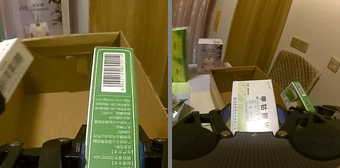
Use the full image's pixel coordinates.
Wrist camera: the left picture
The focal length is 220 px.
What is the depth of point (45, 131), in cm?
36.8
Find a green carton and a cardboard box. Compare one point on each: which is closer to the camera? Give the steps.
Green carton: pixel (111, 109), depth ~ 11.9 cm
Cardboard box: pixel (146, 101), depth ~ 28.0 cm
Compare the depths: 11.9 < 28.0
Closer: green carton
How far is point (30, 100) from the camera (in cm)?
43.0
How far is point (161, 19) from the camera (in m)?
0.750
